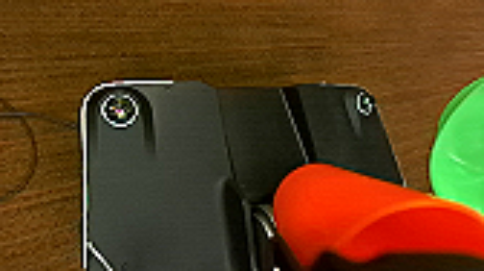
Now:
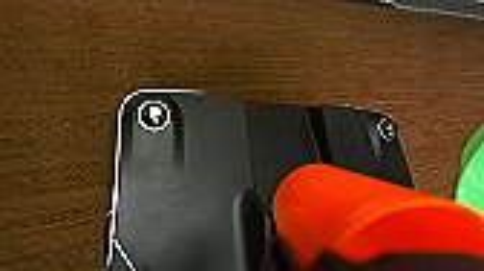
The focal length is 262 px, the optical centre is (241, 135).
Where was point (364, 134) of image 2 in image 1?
[343, 110]
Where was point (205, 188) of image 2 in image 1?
[182, 181]
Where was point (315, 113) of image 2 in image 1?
[292, 94]
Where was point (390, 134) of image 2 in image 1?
[367, 107]
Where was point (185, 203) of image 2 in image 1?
[162, 198]
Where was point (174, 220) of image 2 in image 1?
[151, 216]
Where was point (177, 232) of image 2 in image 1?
[155, 228]
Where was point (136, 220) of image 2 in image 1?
[111, 221]
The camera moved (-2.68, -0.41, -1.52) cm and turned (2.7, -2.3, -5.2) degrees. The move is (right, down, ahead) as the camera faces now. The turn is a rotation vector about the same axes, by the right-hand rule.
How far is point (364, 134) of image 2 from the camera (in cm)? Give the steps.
In image 1: (343, 110)
Lens distortion: small
With the camera's turn undone = (343, 110) rotated by (-2.7, 2.3, 5.2) degrees = (356, 132)
Disparity in x = 356 − 364 = -8 px, too small to triangulate
Depth by eye ≈ 63.3 cm
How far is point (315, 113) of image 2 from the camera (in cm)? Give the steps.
In image 1: (292, 94)
Lens distortion: small
With the camera's turn undone = (292, 94) rotated by (-2.7, 2.3, 5.2) degrees = (306, 112)
Disparity in x = 306 − 315 = -9 px, too small to triangulate
Depth by eye ≈ 63.8 cm
